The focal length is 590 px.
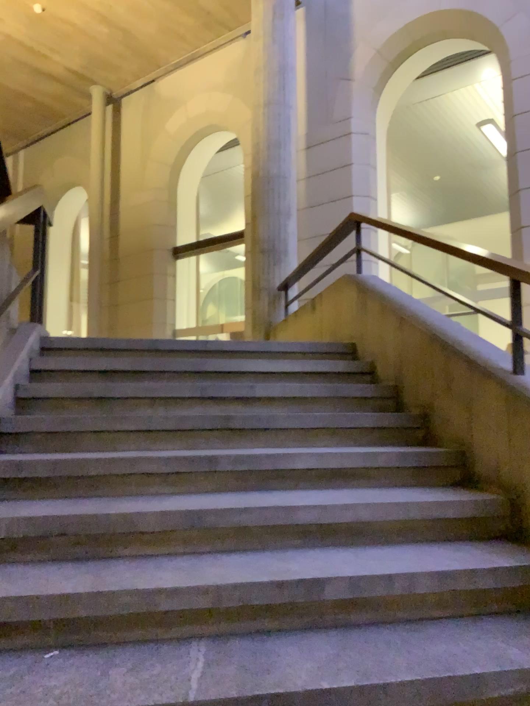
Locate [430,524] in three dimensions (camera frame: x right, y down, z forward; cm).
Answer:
(61, 66, 217)

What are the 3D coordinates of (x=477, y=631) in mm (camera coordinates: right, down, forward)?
(607, 815, 1684)

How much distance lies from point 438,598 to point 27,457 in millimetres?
1576

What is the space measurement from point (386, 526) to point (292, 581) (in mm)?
567

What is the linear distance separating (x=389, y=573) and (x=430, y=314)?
1578 millimetres

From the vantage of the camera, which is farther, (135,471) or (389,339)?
(389,339)

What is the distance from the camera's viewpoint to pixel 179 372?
3215 millimetres

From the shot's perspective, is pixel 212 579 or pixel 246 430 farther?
pixel 246 430

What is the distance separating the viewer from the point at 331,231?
4.53 metres

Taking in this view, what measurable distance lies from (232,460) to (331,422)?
0.59 meters

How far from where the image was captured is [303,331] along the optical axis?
4770mm

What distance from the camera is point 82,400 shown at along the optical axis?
9.23 feet

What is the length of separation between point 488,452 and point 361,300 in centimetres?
158

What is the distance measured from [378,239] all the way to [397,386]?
124 centimetres

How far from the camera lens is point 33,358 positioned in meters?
3.14

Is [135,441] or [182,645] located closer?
[182,645]

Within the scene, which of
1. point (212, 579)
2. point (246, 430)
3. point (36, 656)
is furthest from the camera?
point (246, 430)

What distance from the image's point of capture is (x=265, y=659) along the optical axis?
1.48 meters

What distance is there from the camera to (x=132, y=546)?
1.94 m

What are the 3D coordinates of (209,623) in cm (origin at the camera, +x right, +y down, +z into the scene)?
(-15, 78, 166)

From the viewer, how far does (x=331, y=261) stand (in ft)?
15.1

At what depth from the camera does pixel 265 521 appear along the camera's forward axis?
2.08 meters

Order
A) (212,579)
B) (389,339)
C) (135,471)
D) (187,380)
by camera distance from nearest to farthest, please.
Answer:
1. (212,579)
2. (135,471)
3. (187,380)
4. (389,339)
